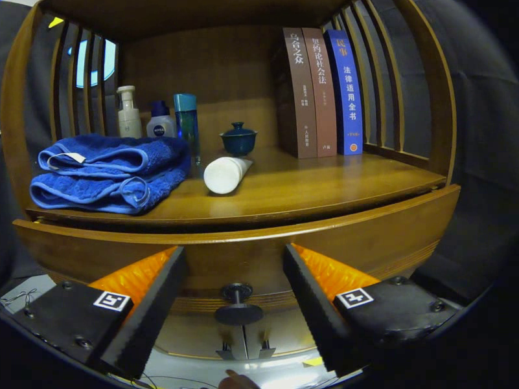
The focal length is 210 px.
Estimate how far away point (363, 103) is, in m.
0.329
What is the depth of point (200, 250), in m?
0.129
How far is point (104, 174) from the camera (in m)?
0.176
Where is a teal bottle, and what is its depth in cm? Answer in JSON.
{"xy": [186, 122], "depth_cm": 35.0}
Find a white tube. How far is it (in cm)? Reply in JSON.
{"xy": [225, 173], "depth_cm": 20.2}
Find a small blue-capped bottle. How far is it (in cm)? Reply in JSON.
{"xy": [161, 122], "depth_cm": 37.5}
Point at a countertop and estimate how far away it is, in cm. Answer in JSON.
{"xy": [319, 183], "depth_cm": 21.8}
